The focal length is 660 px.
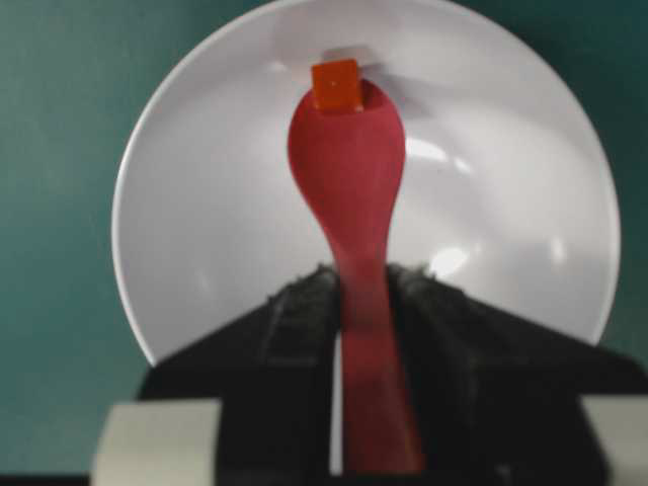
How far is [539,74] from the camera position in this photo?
18.7 centimetres

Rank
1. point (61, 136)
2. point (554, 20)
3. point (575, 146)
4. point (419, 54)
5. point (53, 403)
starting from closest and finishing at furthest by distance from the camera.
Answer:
point (575, 146) < point (419, 54) < point (554, 20) < point (61, 136) < point (53, 403)

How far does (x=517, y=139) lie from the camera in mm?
213

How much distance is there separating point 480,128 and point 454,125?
0.010m

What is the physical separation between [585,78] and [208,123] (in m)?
0.139

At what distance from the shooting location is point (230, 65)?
0.209 m

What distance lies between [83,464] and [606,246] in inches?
9.90

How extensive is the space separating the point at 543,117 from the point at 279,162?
0.096 metres

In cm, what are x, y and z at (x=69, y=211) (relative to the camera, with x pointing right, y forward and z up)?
(-10.8, 28.5, 1.8)

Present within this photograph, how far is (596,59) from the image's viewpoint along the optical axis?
241 millimetres

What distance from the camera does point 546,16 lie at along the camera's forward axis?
24.0 centimetres

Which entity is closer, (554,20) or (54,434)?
(554,20)

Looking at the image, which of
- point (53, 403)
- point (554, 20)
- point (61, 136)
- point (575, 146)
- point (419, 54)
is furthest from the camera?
point (53, 403)

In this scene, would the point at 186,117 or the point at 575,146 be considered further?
the point at 186,117

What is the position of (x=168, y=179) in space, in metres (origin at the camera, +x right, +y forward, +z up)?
(-0.052, 0.224, 0.025)

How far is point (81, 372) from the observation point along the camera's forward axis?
30.1cm

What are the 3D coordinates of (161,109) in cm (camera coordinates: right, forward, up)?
(-4.9, 20.5, 4.5)

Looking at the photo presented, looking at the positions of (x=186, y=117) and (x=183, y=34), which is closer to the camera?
(x=186, y=117)

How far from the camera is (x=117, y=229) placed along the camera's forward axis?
0.695 ft

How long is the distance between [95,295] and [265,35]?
0.148m

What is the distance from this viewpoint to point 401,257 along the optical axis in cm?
25.5

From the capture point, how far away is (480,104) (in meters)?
0.217

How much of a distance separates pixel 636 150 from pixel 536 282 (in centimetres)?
7.3
